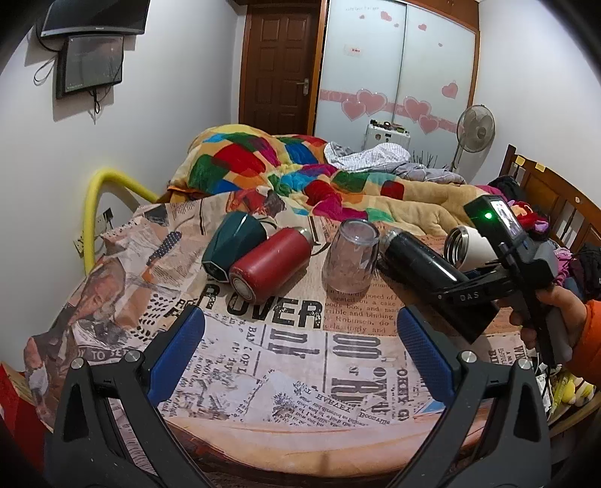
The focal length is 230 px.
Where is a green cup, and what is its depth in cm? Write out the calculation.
Location: (233, 250)
Edges: (204, 269), (255, 218)
Apparent size = sqrt((255 - 204)^2 + (269 - 218)^2) = 72 px
Physical size ≈ 9.8 cm
Depth = focal length * physical size / apparent size = 230 * 9.8 / 72 = 31.3 cm
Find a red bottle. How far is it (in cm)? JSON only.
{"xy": [269, 263], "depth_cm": 27.3}
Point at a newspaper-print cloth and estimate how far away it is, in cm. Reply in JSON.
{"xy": [286, 360], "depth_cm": 22.7}
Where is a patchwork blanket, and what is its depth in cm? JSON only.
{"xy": [293, 169], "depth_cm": 87.0}
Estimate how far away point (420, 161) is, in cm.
194.7
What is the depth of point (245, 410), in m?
0.179
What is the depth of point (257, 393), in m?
0.195
